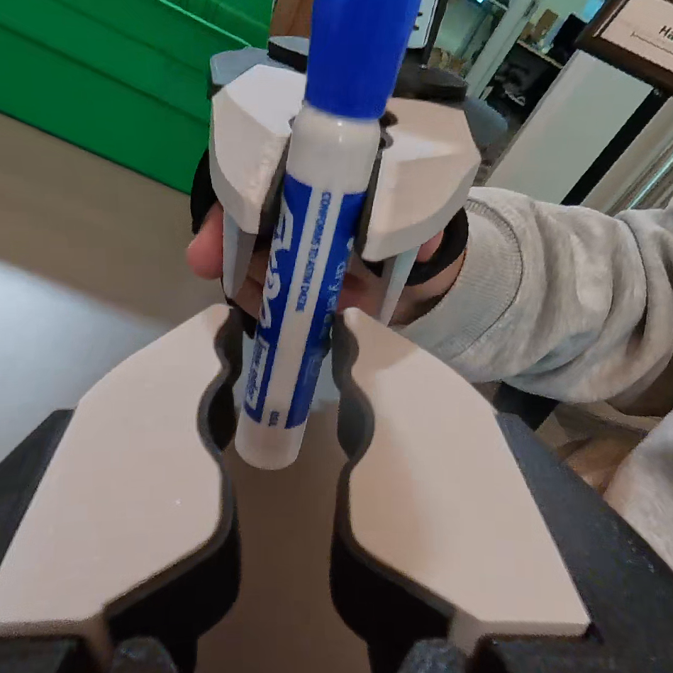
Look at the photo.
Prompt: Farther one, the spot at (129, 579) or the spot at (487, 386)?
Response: spot at (487, 386)

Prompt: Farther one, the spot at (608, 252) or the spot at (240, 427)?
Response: spot at (608, 252)

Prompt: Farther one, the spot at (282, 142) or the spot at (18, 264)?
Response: spot at (18, 264)

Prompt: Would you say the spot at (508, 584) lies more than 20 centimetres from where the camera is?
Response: no

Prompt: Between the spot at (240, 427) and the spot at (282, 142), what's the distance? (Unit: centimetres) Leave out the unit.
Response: 7.3

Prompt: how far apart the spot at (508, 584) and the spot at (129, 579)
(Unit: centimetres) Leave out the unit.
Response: 4.5

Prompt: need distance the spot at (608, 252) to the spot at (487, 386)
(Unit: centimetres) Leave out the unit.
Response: 17.1

